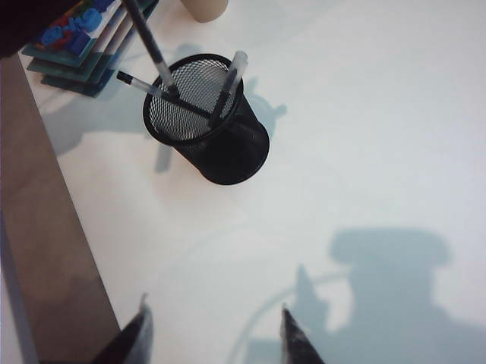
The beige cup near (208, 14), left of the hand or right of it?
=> Left
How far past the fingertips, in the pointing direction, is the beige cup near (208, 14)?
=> 43.1 cm
